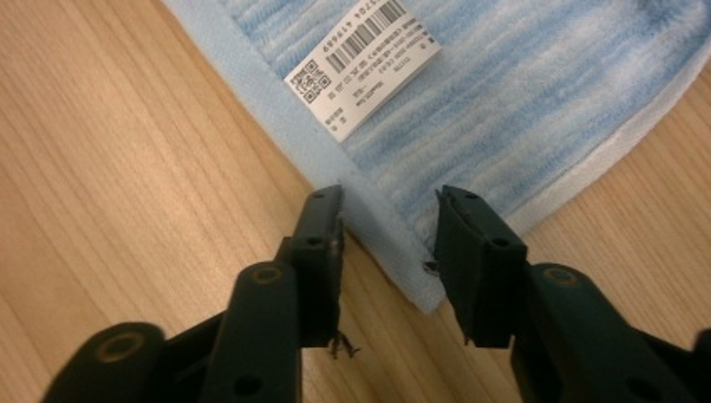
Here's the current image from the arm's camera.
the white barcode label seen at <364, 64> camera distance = 0.112 meters
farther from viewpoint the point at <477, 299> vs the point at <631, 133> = The point at <631, 133>
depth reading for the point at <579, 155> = 0.117 meters
